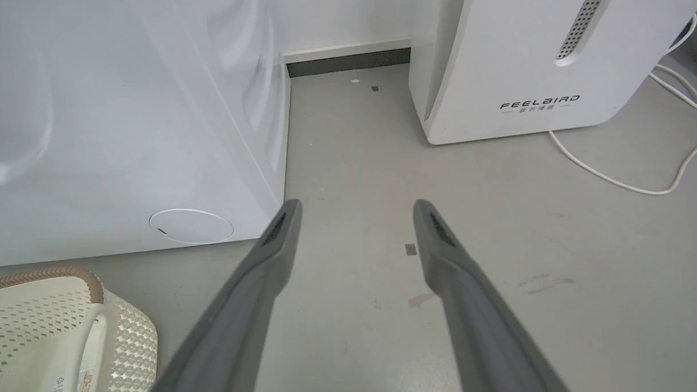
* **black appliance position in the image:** No black appliance visible
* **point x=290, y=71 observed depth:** 822 millimeters
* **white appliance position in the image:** x=519, y=57
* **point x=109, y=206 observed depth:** 361 millimeters
